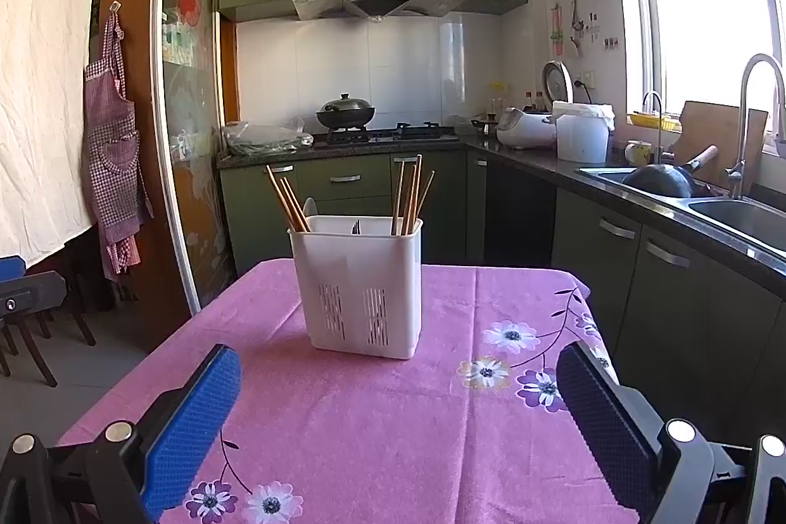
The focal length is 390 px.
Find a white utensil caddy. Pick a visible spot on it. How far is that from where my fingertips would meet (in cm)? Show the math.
Where the fingertips would meet: at (396, 350), depth ≈ 12.9 cm
White utensil caddy: at (363, 284), depth ≈ 42.0 cm
Forward = object depth − fingertip depth = 42.0 − 12.9 = 29.1 cm
Right of the fingertips ≈ -3.4 cm
Down from the fingertips ≈ 0.9 cm
Straight-line distance = √(forward² + right² + down²) = √(29.1² + (-3.4)² + 0.9²) = 29.3 cm
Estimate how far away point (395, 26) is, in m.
2.19
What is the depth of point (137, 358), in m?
1.53
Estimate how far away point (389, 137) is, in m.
2.08
